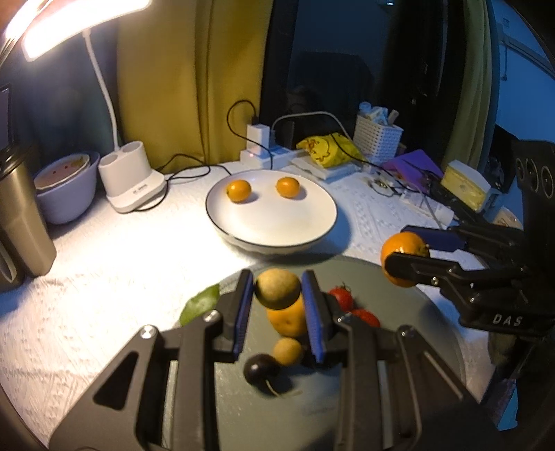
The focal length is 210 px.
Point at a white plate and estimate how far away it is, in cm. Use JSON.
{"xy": [273, 228], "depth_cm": 27.4}
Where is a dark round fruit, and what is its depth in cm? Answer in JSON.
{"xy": [260, 369], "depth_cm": 12.5}
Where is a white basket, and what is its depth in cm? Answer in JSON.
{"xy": [376, 137], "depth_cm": 43.8}
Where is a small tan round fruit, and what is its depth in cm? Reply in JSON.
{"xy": [277, 288], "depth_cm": 11.3}
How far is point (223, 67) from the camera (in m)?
0.29
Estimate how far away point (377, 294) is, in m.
0.21
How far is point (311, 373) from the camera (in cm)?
14.2
